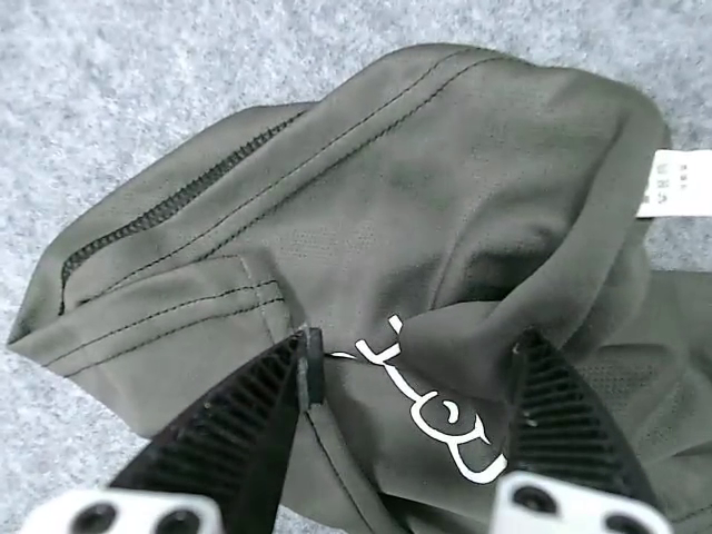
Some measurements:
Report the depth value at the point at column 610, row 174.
~5.5 inches.
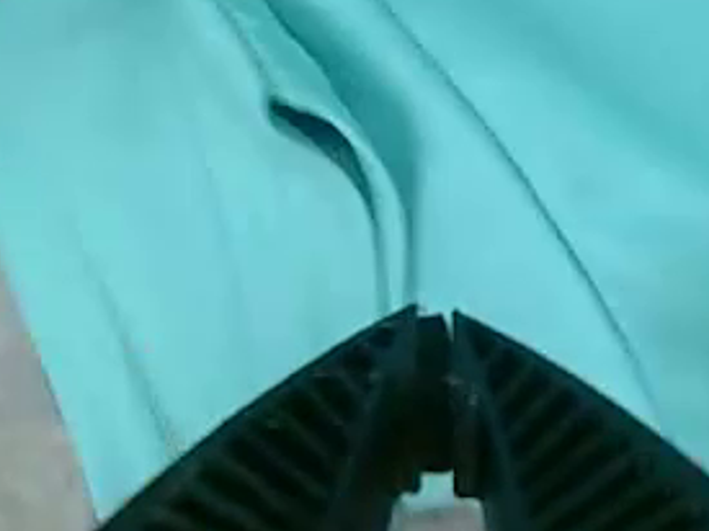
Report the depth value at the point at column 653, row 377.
~8.2 inches.
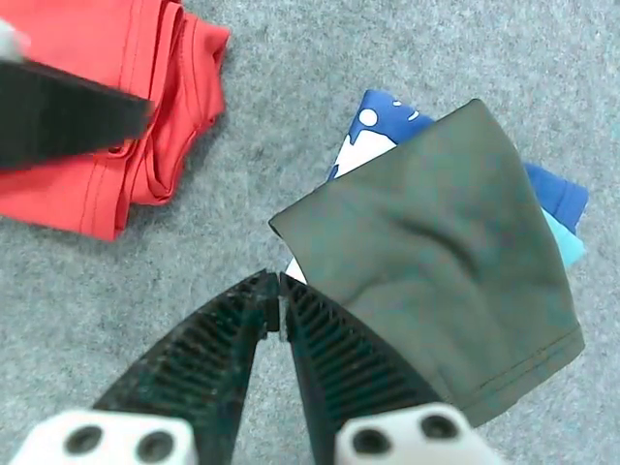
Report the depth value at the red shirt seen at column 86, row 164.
~9.2 inches.
